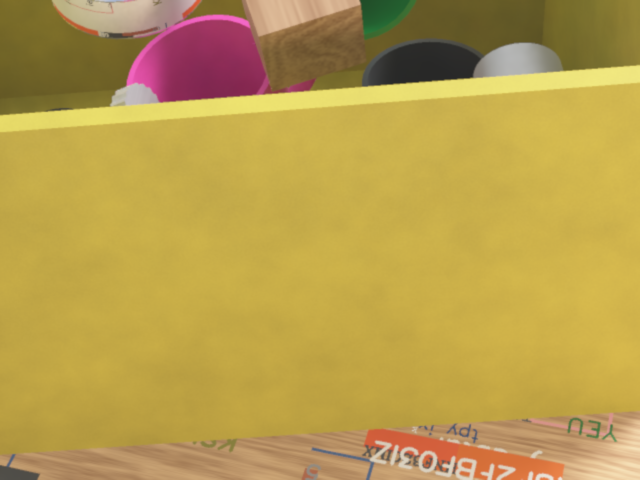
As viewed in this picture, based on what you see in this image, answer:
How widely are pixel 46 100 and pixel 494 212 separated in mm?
417

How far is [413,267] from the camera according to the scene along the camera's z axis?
1.728 feet

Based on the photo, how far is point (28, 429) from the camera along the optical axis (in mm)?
608

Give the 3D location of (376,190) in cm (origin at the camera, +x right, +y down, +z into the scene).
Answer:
(2.3, -2.0, 49.1)

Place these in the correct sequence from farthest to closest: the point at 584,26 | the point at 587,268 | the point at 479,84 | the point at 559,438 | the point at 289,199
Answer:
1. the point at 584,26
2. the point at 559,438
3. the point at 587,268
4. the point at 289,199
5. the point at 479,84

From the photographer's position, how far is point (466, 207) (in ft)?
1.641

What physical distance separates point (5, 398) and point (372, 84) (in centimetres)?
26.4

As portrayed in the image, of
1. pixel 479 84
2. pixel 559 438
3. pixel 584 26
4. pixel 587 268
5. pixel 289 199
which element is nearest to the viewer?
pixel 479 84

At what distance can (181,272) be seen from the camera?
0.524 m

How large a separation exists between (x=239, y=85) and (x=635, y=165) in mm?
250

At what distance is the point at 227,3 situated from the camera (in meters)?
0.770

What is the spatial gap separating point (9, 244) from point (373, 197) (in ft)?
0.513

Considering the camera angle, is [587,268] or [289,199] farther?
[587,268]

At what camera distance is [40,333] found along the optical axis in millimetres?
552

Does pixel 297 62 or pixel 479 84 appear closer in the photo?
pixel 479 84

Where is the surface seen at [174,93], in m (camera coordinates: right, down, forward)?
(-0.079, -0.079, 0.643)

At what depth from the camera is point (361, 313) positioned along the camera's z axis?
54.9cm

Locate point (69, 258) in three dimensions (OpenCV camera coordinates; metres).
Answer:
(-0.108, 0.008, 0.516)

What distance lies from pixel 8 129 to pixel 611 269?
0.266 metres

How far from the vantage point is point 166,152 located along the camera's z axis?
47.2 cm

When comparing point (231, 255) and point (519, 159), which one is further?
point (231, 255)

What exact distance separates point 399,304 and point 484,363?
63 millimetres

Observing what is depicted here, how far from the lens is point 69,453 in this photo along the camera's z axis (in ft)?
2.039
